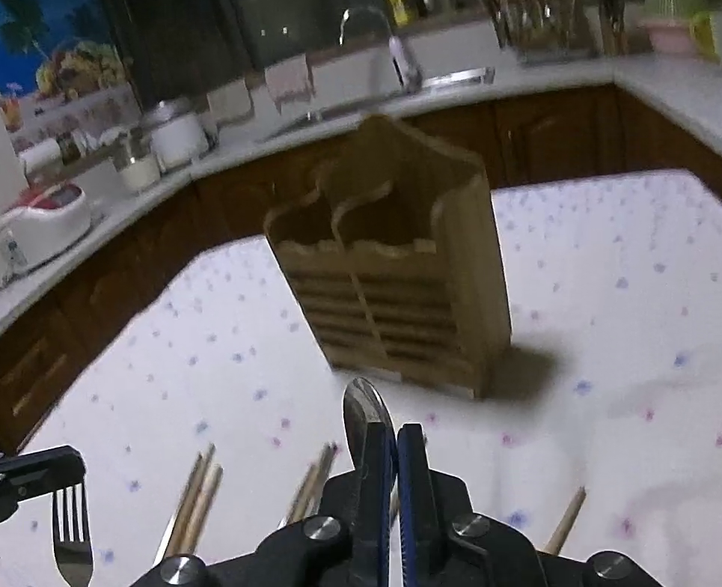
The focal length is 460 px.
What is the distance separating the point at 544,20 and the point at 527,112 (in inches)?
17.43

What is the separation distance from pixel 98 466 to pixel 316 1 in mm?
2010

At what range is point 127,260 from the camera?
4.221 ft

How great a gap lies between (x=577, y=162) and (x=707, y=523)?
47.49 inches

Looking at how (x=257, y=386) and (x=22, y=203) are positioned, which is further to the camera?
(x=22, y=203)

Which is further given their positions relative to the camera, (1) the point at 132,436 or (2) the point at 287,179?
(2) the point at 287,179

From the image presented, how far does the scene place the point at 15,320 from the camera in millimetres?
906

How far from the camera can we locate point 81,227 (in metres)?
1.20

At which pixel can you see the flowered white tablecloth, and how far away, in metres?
(714, 402), 0.213 metres

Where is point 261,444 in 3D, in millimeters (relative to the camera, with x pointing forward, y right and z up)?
(328, -76, -112)

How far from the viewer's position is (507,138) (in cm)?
120.0

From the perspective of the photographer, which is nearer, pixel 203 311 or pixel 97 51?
pixel 203 311

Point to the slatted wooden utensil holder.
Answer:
[400,282]

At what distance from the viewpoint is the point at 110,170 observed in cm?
176.9

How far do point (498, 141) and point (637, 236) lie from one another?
90.5 centimetres

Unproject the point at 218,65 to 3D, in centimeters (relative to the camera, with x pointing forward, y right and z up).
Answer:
(203.3, -72.4, 114.1)

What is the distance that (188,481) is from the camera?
0.31 meters

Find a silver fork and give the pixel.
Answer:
(72, 525)

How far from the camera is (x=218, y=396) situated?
398 millimetres

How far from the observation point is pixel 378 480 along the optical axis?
93mm
